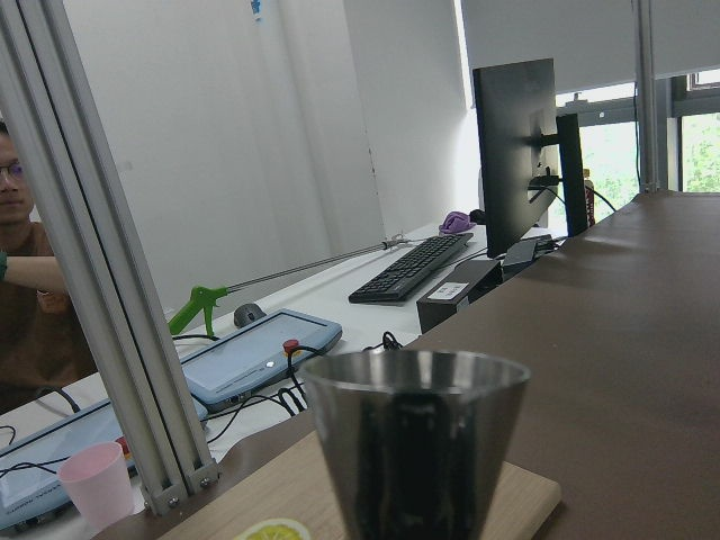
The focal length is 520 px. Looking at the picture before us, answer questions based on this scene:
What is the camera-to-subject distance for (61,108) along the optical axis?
15.72 inches

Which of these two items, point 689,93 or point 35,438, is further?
point 689,93

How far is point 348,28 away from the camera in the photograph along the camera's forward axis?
2193 mm

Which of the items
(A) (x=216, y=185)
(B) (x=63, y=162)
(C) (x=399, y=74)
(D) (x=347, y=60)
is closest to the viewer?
(B) (x=63, y=162)

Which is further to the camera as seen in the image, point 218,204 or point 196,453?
point 218,204

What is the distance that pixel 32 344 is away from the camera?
50.94 inches

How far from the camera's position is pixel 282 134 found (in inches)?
102.42

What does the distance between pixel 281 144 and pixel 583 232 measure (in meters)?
1.87

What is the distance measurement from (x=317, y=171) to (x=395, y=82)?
556mm

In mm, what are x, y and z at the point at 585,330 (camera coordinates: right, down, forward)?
(290, 74, 676)

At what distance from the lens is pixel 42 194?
0.40m

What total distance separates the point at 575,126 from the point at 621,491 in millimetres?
782

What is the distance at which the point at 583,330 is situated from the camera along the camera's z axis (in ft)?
2.22

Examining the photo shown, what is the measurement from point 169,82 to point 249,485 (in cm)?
231.8

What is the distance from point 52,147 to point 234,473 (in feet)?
1.10

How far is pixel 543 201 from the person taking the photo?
112.1cm

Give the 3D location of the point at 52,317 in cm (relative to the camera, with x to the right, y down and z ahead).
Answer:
(-77.6, 11.3, 131.4)

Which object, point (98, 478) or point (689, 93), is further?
point (689, 93)

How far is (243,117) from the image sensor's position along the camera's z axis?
2654 mm

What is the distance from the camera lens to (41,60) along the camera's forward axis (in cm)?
38.8

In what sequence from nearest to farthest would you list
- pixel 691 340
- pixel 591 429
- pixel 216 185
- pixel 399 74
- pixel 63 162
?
pixel 63 162 → pixel 591 429 → pixel 691 340 → pixel 399 74 → pixel 216 185

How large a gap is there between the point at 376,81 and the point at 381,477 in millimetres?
2405

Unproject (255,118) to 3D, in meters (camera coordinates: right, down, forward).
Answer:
(-0.536, -0.791, 2.681)
